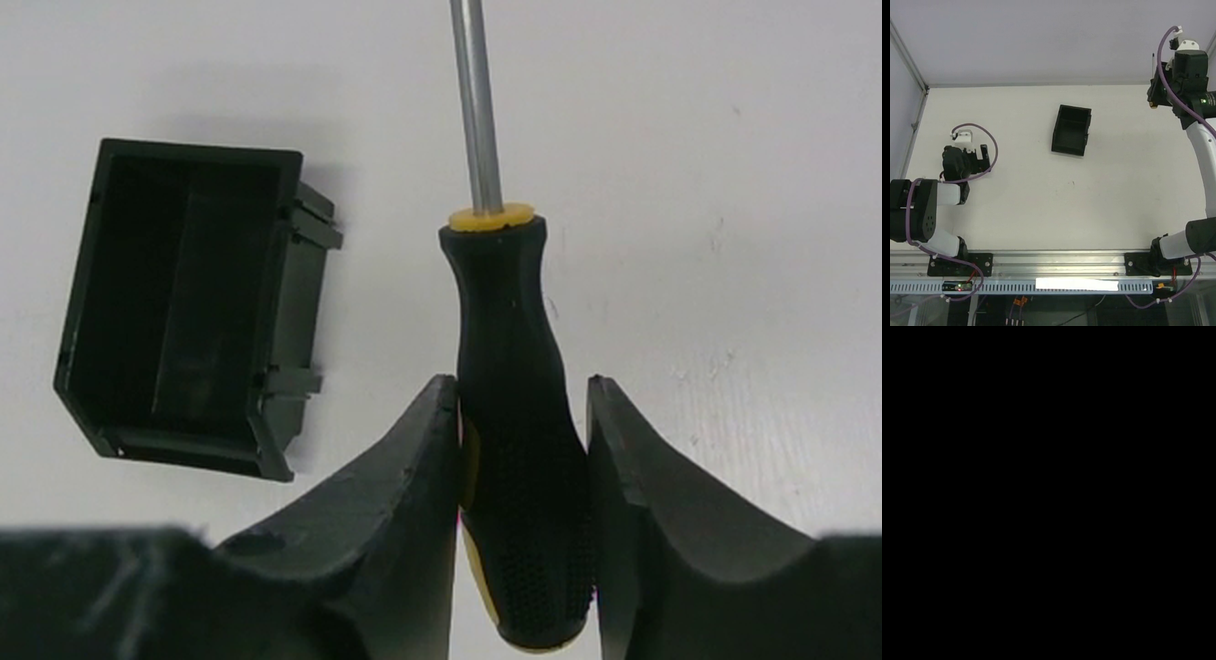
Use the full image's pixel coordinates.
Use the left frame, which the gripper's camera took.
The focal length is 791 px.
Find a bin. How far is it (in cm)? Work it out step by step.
Location: (183, 309)
Opposite edges: (174, 464), (223, 148)
Size in pixels = √((223 − 174)² + (464 − 148)²) = 320 px
Real size ≈ 18.1 cm
Distance = focal length × real size / size in pixels = 791 × 18.1 / 320 = 44.7 cm
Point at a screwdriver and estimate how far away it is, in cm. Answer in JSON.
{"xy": [512, 380], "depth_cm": 12.9}
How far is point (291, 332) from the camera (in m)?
0.44
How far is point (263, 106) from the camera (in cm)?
51.3
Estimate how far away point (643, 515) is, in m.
0.08
